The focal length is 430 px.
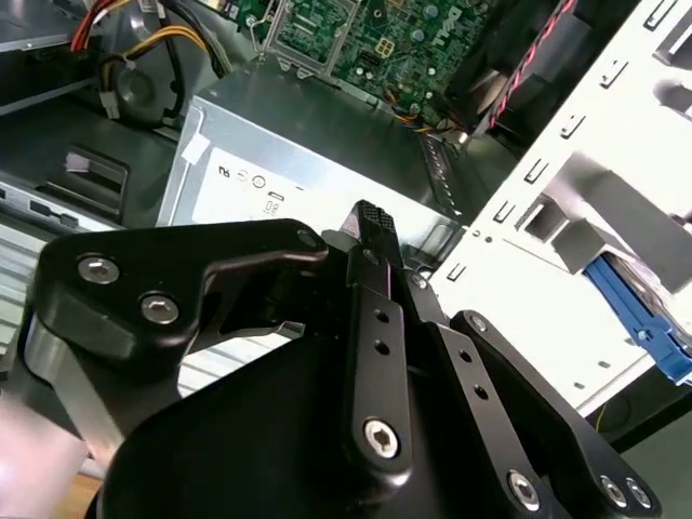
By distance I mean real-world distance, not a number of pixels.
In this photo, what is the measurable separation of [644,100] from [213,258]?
1.188 feet

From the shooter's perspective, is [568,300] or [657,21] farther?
[568,300]

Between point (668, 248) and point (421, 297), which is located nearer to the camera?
point (421, 297)

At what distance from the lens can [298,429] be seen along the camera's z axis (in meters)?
0.069

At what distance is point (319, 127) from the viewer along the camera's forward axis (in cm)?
22.9

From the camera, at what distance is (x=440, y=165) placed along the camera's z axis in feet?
0.919

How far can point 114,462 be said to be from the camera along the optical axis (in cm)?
5.4

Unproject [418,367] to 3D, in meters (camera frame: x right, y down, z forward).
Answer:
(0.018, 0.026, 0.101)

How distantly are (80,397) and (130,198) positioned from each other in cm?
22.3

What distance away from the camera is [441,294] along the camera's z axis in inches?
8.64

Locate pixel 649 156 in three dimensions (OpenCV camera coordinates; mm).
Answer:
(246, -82, 341)

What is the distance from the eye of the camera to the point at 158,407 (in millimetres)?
68

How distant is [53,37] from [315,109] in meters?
0.167

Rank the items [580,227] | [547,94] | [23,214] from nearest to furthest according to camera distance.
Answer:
[547,94] → [23,214] → [580,227]

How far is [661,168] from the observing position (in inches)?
13.58

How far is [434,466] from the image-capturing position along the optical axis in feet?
0.239

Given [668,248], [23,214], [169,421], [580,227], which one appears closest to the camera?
[169,421]

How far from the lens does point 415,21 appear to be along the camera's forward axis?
11.22 inches

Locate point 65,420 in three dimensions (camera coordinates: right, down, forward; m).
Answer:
(-0.051, 0.030, 0.077)

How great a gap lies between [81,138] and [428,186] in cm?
24.6

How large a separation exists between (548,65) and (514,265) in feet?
0.881

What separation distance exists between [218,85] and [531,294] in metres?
0.355
